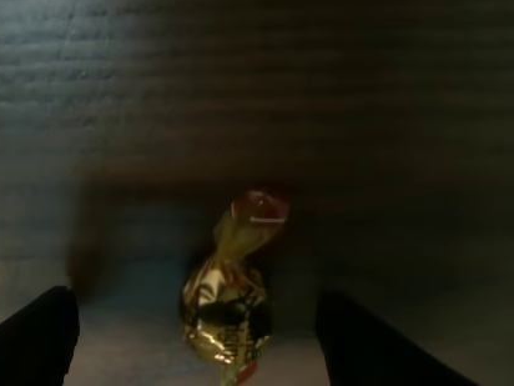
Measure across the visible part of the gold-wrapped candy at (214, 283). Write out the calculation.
Real size ≈ 1.8 cm
Opposite edges: (187, 279), (266, 291)
Size in the image = √((266 - 187)² + (291 - 279)²) = 80 px
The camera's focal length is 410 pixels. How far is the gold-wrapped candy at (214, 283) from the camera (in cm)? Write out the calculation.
Distance = focal length × real size / size in the image = 410 × 1.8 / 80 = 9.2 cm
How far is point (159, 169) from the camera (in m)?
0.086
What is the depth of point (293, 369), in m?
0.109
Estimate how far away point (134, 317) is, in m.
0.102
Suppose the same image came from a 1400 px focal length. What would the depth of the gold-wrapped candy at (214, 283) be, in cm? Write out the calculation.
Distance = focal length × real size / size in the image = 1400 × 1.8 / 80 = 31.5 cm
